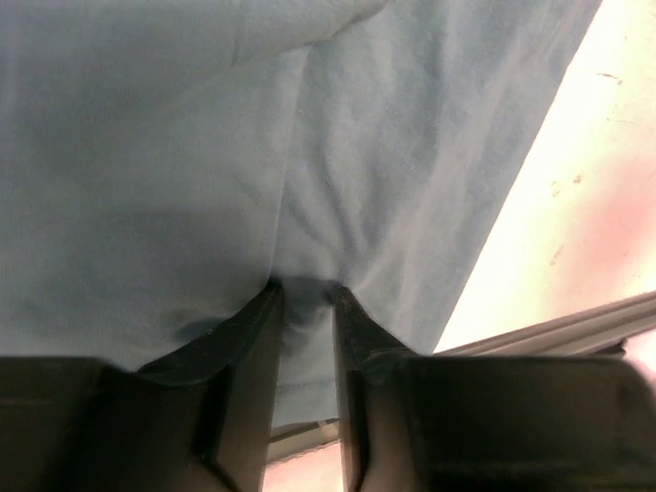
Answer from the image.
Q1. Figure out the distance from the fingertips to the cloth at (390, 154). Give it in centimeters. Reply in plain English.
A1. Looks like 5.9 centimetres.

